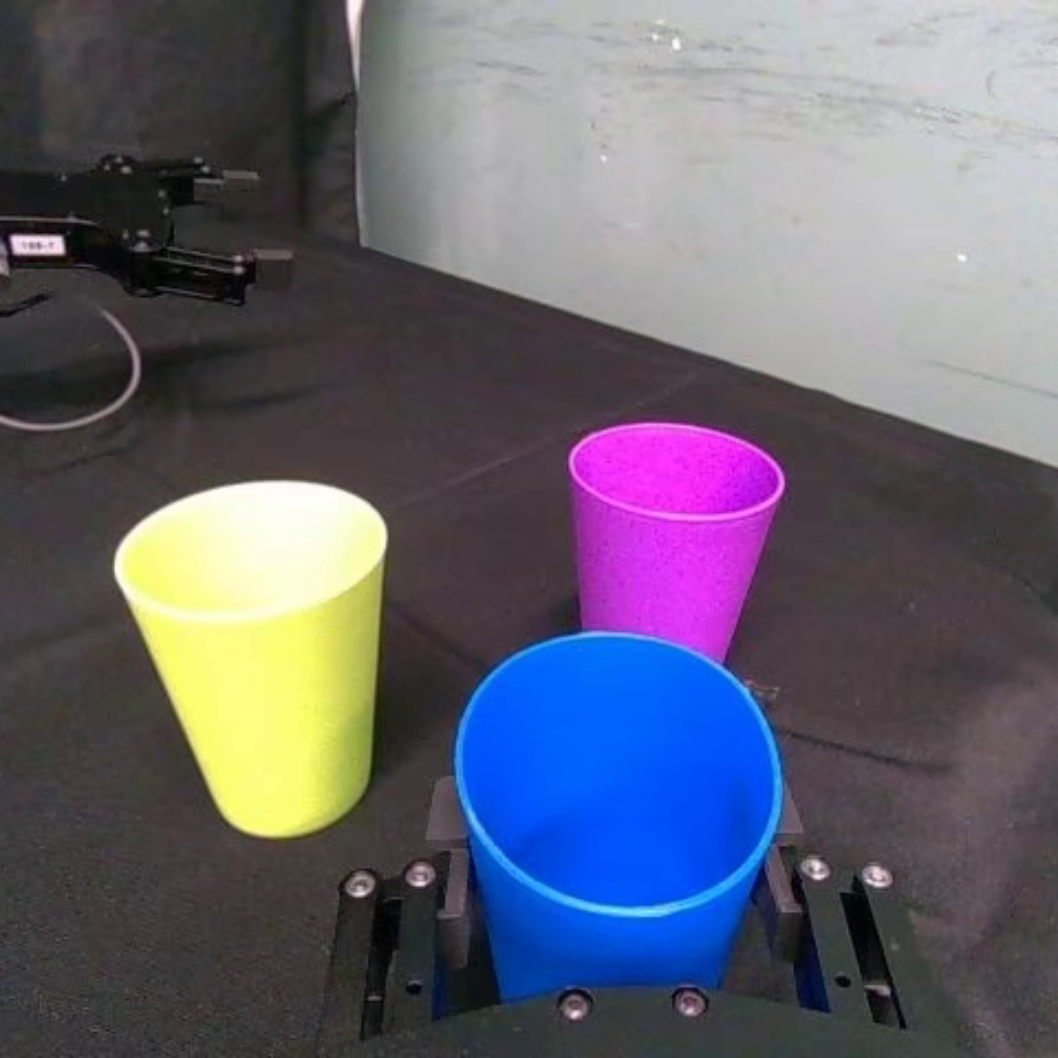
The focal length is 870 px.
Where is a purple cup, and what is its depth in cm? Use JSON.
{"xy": [642, 552], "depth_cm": 24.2}
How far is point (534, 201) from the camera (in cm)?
102.4
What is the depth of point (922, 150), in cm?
70.0
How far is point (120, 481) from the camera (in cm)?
40.8
